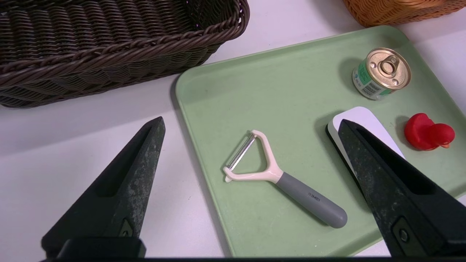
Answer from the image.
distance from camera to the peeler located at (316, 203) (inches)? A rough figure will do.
10 inches

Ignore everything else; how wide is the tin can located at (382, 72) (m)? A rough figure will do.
0.07 meters

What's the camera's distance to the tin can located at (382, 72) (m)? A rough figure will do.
0.31 meters

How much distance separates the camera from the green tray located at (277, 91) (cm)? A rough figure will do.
32 centimeters

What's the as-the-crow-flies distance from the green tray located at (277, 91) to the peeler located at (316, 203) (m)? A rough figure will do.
0.15 meters

